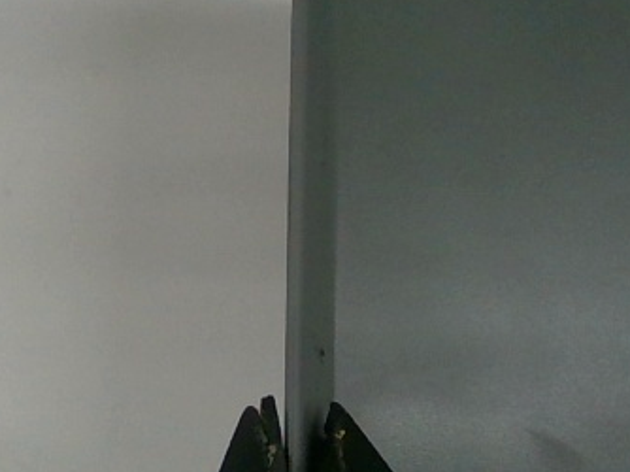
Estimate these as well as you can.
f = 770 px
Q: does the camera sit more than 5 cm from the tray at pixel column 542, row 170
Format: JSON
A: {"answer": true}
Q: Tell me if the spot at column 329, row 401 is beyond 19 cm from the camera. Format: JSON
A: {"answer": false}
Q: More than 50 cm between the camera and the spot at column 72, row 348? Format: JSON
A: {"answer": false}
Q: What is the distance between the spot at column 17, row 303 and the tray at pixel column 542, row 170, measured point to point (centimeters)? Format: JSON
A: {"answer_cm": 18.4}
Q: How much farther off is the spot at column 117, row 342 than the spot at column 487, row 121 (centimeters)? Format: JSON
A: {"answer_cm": 12.0}
